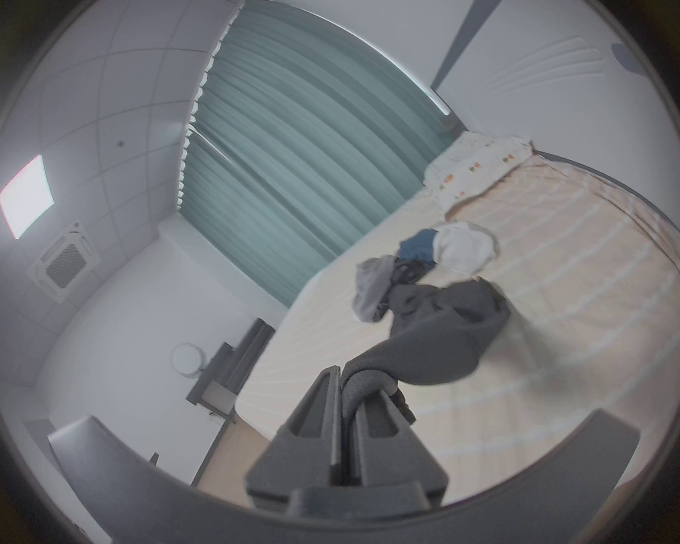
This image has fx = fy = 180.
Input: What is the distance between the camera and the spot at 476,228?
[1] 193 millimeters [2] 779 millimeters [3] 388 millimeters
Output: [3] 388 millimeters
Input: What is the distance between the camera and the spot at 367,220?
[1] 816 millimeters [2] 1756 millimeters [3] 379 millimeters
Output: [2] 1756 millimeters
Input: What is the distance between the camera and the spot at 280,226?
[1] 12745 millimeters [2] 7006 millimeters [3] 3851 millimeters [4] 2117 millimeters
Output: [4] 2117 millimeters
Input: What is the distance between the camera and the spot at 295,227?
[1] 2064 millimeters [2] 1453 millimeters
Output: [1] 2064 millimeters
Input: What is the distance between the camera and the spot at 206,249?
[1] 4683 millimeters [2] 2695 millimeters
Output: [2] 2695 millimeters
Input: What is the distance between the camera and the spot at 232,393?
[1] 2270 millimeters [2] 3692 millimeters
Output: [1] 2270 millimeters
